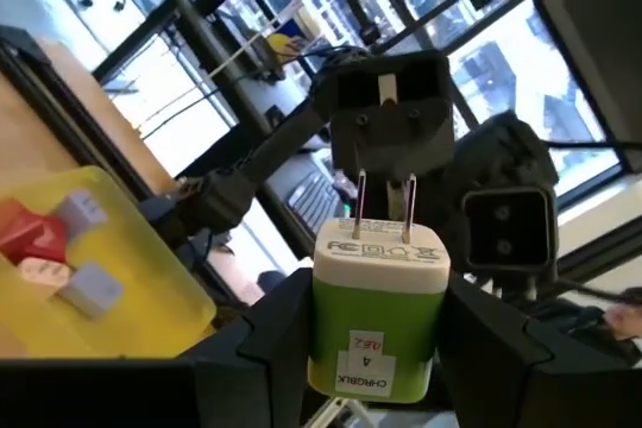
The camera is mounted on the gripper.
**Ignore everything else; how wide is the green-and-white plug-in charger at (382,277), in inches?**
1

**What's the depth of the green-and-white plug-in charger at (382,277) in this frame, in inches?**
3

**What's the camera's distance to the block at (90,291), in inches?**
17

